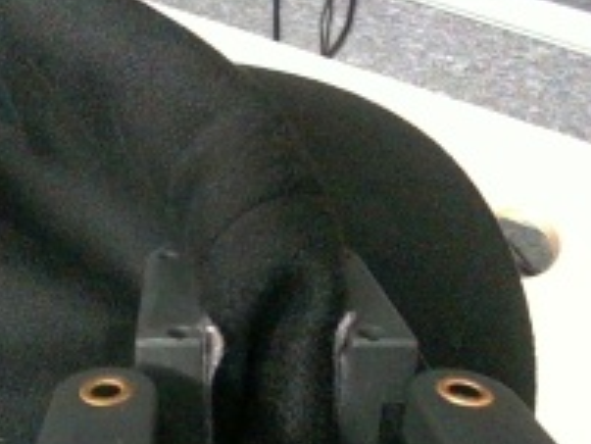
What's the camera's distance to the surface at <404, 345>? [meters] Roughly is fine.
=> 0.08 m.
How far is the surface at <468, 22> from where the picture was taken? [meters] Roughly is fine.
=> 1.25 m.
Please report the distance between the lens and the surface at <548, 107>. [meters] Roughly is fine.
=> 1.17 m.
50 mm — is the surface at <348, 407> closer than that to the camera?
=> No.
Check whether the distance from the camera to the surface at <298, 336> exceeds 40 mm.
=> Yes.
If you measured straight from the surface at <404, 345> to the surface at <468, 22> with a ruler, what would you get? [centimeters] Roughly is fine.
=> 126 cm.
